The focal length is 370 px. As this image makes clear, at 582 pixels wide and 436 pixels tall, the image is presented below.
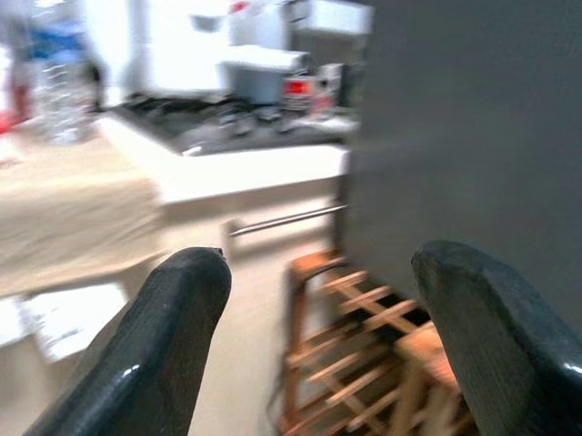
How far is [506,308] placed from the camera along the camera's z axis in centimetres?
6.5

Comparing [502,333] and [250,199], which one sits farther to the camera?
[250,199]

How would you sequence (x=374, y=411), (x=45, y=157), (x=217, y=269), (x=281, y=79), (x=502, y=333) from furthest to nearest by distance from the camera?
(x=281, y=79), (x=374, y=411), (x=45, y=157), (x=217, y=269), (x=502, y=333)

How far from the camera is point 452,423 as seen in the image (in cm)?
39.6

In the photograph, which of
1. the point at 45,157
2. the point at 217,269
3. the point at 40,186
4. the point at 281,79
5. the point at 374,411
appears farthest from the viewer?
the point at 281,79

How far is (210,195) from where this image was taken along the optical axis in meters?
0.437

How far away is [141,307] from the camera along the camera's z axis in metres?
0.065

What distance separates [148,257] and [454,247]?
0.369 meters

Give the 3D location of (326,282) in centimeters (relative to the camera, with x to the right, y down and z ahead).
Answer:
(4.9, 9.6, 57.1)

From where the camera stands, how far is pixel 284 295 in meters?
0.596

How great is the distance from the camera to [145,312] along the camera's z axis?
6.4cm

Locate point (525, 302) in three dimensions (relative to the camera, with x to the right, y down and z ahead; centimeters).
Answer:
(4.1, 1.4, 6.5)

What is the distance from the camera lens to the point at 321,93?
2.914ft

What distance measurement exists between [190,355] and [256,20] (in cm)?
90.1

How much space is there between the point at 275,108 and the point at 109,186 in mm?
580

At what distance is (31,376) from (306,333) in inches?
15.37

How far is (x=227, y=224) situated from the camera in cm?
47.8

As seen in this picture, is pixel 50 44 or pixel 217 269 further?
pixel 50 44

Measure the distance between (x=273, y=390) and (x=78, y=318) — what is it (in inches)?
16.44

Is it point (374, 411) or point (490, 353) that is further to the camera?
point (374, 411)

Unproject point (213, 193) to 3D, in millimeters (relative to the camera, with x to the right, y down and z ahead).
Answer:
(-96, -31, 437)

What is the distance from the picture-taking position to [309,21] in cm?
87.1

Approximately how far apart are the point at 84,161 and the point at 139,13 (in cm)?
37.9
